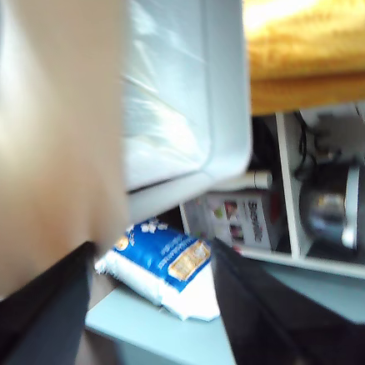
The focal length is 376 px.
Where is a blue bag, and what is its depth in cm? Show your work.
Pixel: (157, 269)
Endpoints: (150, 301), (187, 235)
Span in pixels = √((187 − 150)² + (301 − 235)²) = 76 px
Physical span ≈ 21.2 cm
Distance from the camera = focal length × physical span ÷ span in pixels = 376 × 21.2 ÷ 76 = 104.9 cm
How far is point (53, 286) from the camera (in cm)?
9.7
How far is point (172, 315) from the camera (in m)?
0.980
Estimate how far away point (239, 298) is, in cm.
10.1
